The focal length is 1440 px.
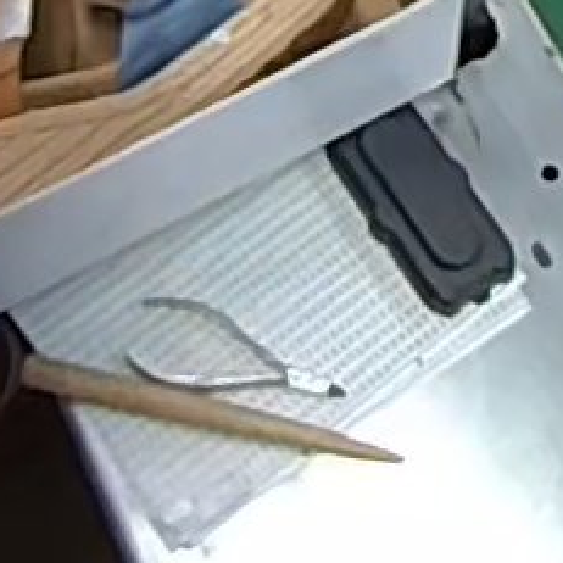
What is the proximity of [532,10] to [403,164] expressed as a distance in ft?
0.387

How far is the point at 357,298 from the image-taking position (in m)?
0.698

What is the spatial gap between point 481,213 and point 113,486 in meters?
0.214

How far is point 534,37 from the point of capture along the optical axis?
28.70 inches

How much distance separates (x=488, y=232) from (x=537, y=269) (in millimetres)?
35

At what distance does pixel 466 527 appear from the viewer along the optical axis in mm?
671

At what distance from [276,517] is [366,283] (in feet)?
0.384

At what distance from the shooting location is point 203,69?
62.1cm

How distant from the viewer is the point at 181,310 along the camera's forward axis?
70.7 centimetres

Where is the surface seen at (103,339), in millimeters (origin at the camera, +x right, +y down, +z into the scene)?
(-84, 27, 700)

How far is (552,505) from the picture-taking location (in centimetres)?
67.2

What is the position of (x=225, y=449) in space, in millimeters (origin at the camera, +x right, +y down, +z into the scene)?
(-26, 77, 685)

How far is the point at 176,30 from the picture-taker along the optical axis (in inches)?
24.65

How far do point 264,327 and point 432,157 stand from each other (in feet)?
0.381

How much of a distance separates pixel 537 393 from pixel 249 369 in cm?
13.7

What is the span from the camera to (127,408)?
0.689m

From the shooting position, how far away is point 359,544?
672 millimetres

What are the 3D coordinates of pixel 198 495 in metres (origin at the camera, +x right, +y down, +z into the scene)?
(-0.037, 0.097, 0.679)
